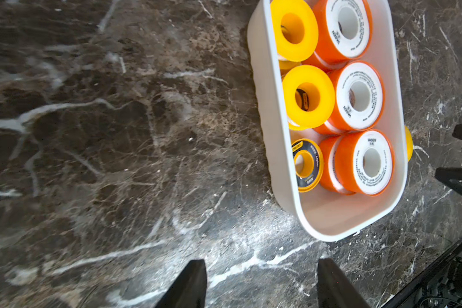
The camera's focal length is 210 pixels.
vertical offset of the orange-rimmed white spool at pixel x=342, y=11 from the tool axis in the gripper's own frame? up by 10.6 centimeters
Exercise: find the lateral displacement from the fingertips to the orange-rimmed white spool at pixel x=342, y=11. right by 8.9 centimeters
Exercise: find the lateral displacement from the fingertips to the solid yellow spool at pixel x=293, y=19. right by 3.3 centimeters
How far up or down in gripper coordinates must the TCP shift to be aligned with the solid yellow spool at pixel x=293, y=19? up by 9.8 centimeters
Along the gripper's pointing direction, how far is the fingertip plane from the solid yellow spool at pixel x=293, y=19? 17.9 centimeters
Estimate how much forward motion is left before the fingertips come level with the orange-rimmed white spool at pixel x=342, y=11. 20.5 centimeters
